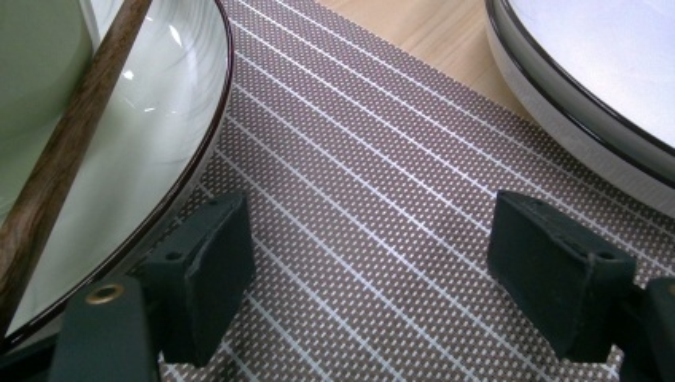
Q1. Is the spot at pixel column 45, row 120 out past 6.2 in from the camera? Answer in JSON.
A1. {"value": false}

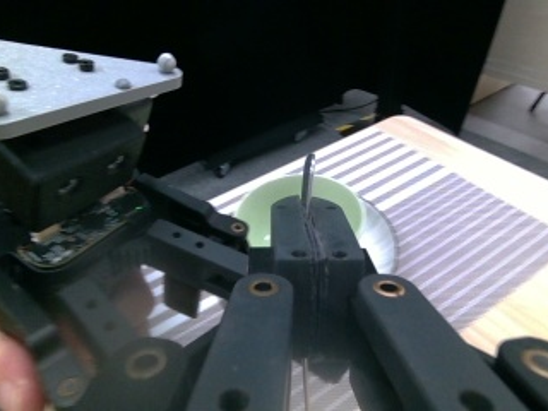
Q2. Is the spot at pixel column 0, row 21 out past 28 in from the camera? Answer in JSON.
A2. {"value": true}

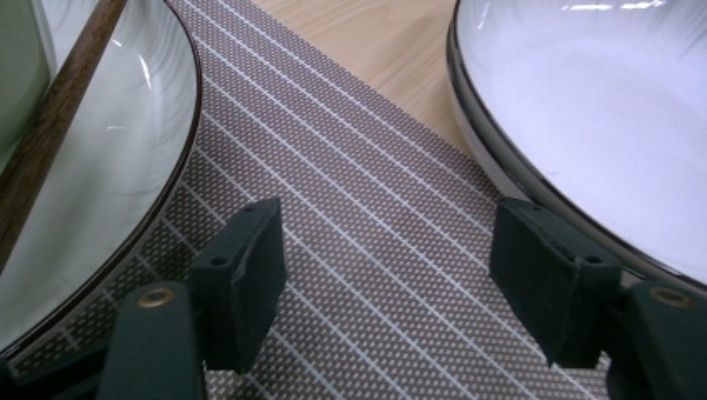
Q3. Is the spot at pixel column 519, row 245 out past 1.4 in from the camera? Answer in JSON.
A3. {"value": true}

